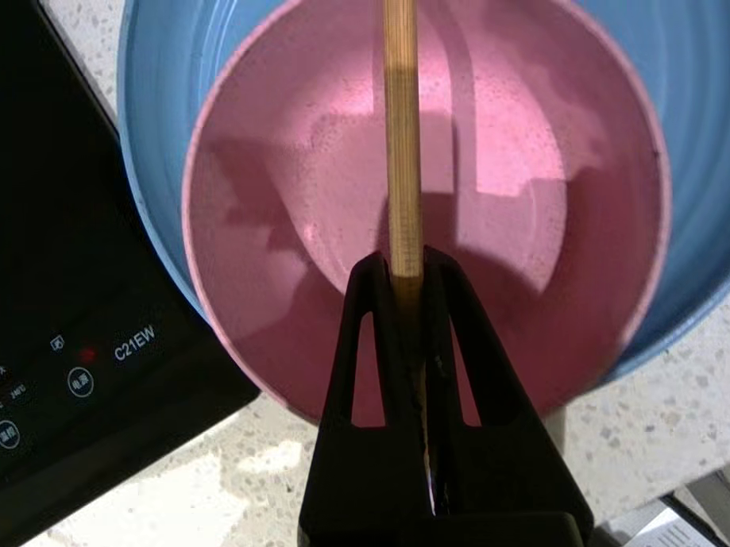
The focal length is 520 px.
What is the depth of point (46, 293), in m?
0.210
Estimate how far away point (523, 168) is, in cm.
15.7
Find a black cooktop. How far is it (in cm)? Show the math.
Position in the image: (1, 239)
Opposite edges: (59, 36), (59, 520)
Apparent span = 520 − 36 = 484 px
Actual span ≈ 20.0 cm
Distance from the camera = focal length × actual span ÷ apparent span = 520 × 20.0 ÷ 484 = 21.5 cm
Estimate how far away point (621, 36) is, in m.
0.150
